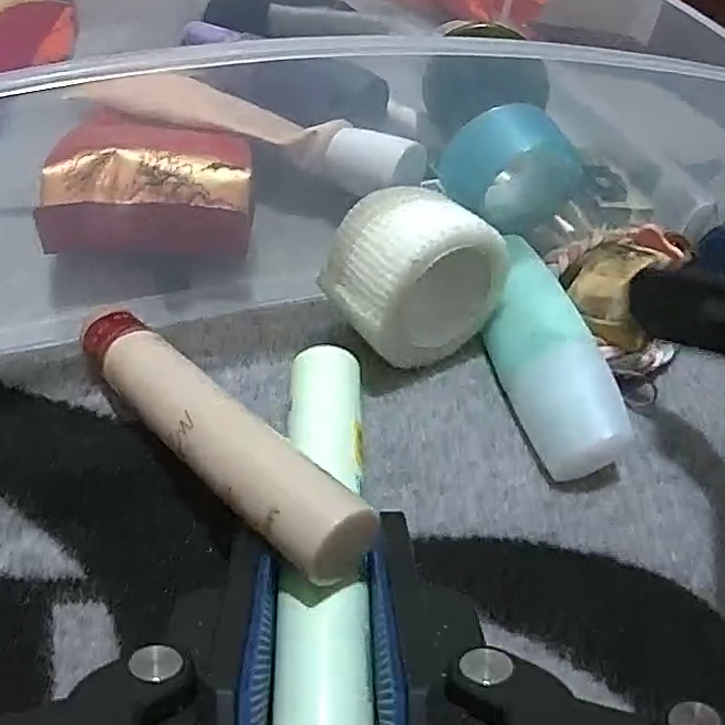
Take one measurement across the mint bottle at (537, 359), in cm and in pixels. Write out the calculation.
True size ~ 2.5 cm
Opposite edges: (497, 380), (590, 334)
Apparent size = sqrt((590 - 497)**2 + (380 - 334)**2) = 104 px
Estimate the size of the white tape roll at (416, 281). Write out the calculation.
True size ~ 3.7 cm
Opposite edges: (364, 340), (460, 206)
Apparent size = sqrt((460 - 364)**2 + (340 - 206)**2) = 165 px
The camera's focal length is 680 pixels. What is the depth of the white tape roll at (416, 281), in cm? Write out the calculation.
Depth = focal length * true size / apparent size = 680 * 3.7 / 165 = 15.2 cm
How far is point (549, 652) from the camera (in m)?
0.116
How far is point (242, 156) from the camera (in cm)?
13.7
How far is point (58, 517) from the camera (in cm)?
12.4
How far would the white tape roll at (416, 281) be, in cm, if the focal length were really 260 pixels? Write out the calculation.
Depth = focal length * true size / apparent size = 260 * 3.7 / 165 = 5.8 cm
